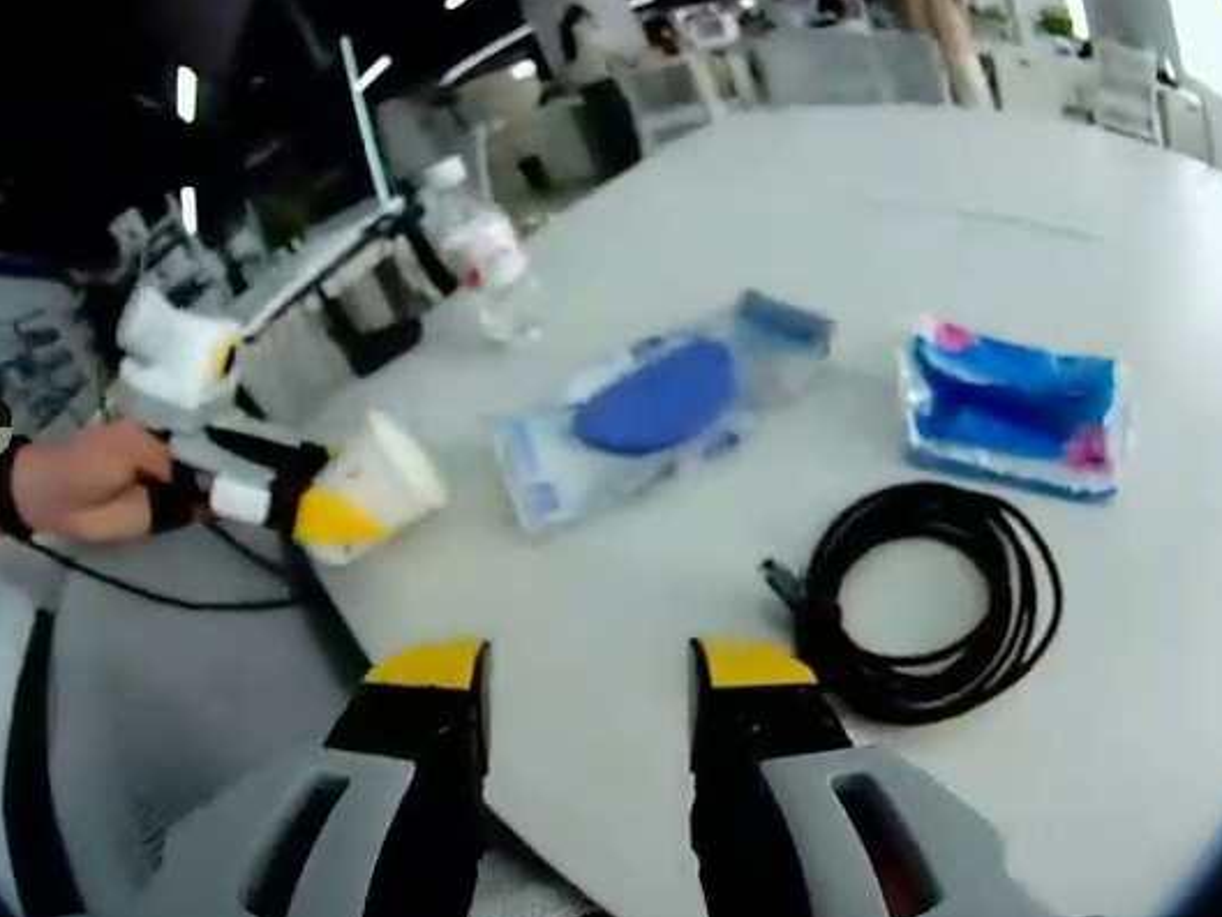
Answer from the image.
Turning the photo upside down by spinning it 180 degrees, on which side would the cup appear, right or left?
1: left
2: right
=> 2
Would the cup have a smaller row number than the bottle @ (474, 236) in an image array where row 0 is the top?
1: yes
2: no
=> 2
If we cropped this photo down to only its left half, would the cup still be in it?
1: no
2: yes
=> 2
